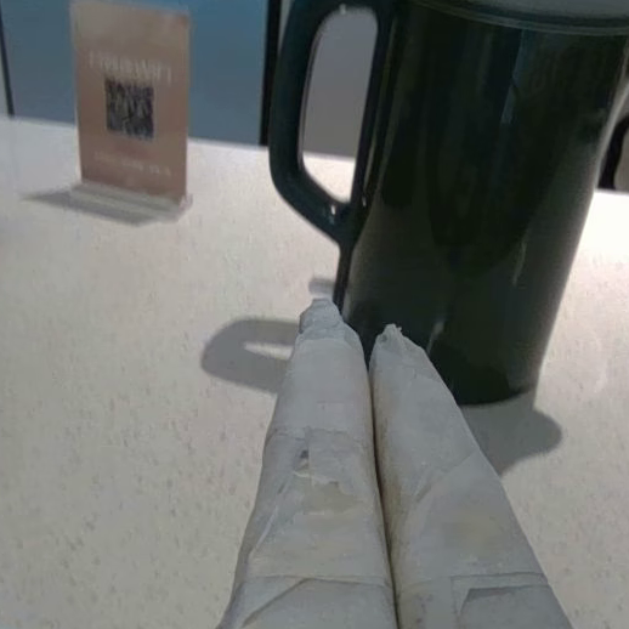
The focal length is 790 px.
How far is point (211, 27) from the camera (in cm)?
173.7
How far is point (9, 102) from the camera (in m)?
1.883
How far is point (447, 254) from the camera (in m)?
0.429
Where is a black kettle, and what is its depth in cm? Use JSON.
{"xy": [479, 179], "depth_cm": 40.3}
